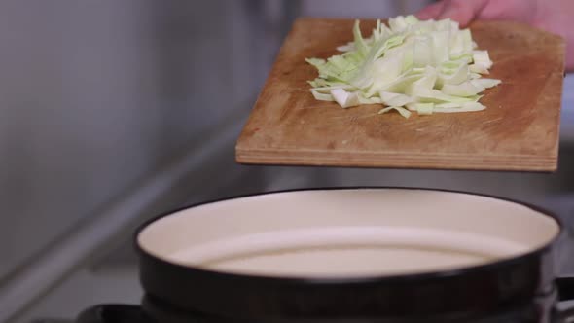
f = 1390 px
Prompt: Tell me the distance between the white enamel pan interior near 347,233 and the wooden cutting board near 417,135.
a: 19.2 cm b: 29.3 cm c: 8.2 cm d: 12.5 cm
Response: d

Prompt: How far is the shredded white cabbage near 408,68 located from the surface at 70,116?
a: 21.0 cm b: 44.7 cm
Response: b

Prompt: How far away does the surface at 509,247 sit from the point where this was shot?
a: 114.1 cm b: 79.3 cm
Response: b

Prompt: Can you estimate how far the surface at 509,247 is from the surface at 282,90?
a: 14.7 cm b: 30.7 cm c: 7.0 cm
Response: b

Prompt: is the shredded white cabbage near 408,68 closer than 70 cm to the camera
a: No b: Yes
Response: a

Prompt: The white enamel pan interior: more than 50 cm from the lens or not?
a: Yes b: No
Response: a

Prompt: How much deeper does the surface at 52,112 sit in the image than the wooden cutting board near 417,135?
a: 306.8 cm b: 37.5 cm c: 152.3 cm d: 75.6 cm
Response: b

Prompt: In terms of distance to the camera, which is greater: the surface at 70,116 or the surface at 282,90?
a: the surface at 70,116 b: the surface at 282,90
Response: a

